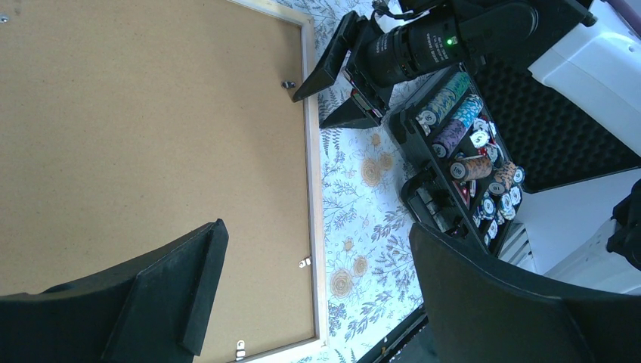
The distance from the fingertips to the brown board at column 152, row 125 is 25.7 centimetres.
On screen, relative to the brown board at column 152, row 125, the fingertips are lower.
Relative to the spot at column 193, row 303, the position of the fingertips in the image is higher.
